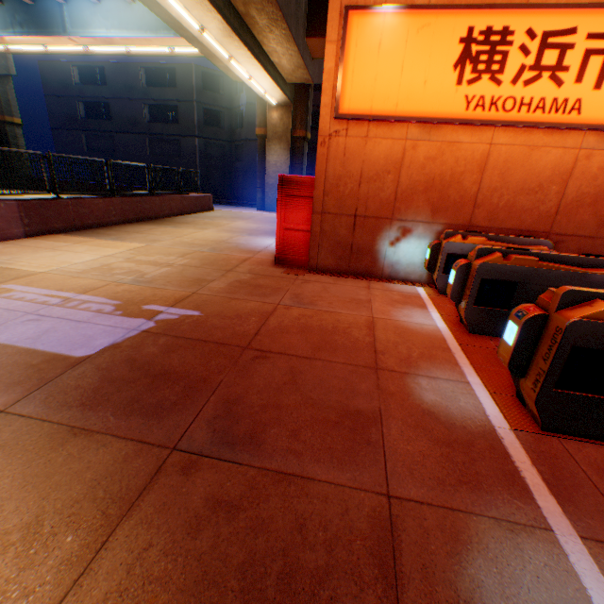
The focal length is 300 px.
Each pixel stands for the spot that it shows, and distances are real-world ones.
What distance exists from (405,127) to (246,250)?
492 cm

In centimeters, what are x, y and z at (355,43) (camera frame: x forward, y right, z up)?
(530, 94, 453)

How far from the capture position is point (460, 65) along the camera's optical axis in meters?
5.14

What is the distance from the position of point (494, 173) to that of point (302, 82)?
45.4 feet

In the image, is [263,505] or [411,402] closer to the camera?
[263,505]

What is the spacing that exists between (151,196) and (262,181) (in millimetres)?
8782

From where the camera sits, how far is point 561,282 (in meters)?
3.96

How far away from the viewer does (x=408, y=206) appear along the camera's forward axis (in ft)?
20.4

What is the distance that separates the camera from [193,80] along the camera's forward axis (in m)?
28.4

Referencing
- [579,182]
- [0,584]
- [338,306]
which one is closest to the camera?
[0,584]

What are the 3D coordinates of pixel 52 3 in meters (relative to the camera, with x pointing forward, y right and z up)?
(14.16, -11.71, 14.01)

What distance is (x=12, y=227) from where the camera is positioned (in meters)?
7.69

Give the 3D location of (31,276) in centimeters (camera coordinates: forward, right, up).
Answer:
(533, -477, 44)

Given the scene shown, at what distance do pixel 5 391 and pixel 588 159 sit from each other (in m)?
8.86

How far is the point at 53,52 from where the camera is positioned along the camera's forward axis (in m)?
16.5

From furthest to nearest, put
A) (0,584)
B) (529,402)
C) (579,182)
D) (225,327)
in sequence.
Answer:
(579,182)
(225,327)
(529,402)
(0,584)

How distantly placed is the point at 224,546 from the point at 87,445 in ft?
4.17

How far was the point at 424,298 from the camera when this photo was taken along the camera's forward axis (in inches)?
227

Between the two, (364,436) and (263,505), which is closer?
(263,505)

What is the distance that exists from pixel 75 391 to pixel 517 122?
7447 millimetres

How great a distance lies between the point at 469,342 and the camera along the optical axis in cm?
414

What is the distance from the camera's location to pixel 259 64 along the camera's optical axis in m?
12.0

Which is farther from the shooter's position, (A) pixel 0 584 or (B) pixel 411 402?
(B) pixel 411 402
